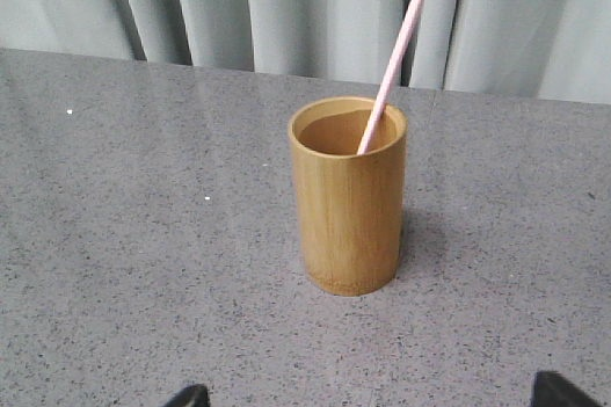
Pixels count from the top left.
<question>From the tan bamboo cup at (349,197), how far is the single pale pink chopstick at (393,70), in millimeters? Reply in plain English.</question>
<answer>The Euclidean distance from the tan bamboo cup at (349,197) to the single pale pink chopstick at (393,70) measures 99 mm.</answer>
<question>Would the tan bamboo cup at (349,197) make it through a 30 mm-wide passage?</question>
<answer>no</answer>
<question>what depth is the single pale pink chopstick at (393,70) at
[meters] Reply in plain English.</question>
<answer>The distance from the camera to the single pale pink chopstick at (393,70) is 0.399 m.</answer>
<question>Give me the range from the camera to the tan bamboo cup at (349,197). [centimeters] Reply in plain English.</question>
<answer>The distance between the lens and the tan bamboo cup at (349,197) is 37.6 cm.</answer>
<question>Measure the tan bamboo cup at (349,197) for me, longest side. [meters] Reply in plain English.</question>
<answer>The physical length of the tan bamboo cup at (349,197) comes to roughly 0.148 m.</answer>
